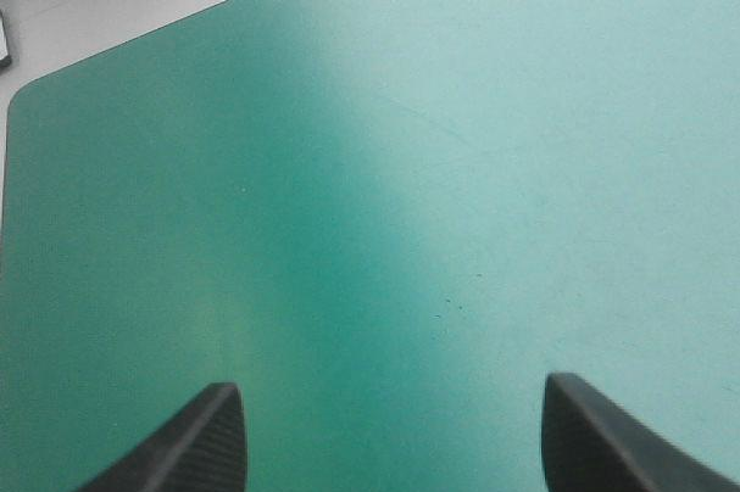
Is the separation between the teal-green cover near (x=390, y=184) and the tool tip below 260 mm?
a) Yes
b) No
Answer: b
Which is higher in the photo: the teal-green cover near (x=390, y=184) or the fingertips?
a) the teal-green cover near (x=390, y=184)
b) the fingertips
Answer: a
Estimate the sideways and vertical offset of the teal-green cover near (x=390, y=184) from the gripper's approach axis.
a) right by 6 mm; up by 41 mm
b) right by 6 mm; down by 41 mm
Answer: b
